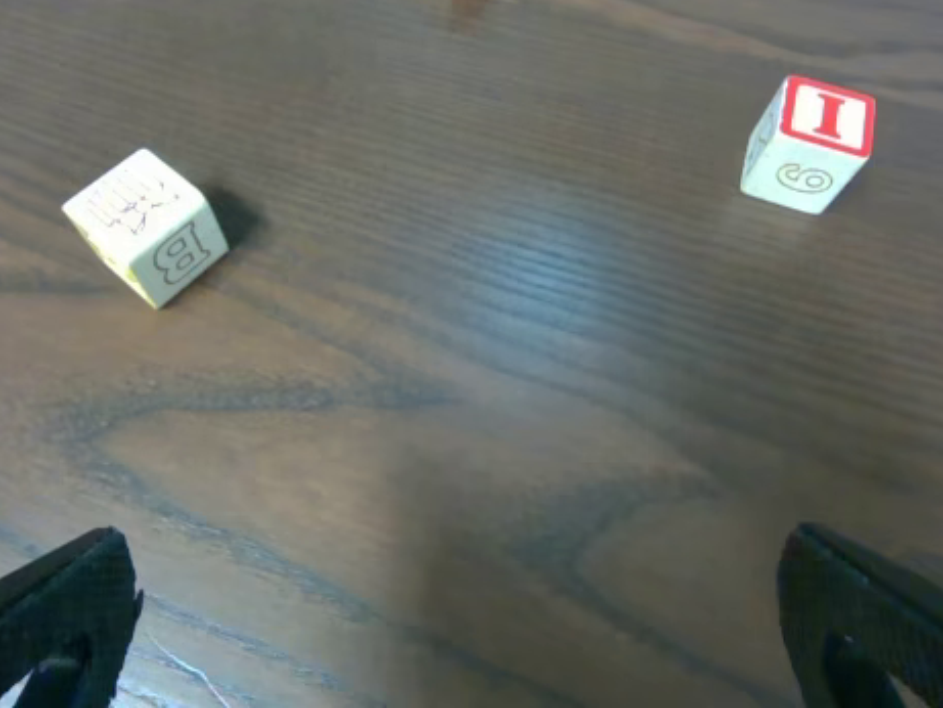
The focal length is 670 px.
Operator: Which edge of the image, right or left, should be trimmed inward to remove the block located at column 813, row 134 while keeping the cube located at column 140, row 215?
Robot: right
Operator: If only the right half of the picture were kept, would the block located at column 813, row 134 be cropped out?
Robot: no
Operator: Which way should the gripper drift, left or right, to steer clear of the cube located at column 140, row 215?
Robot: right
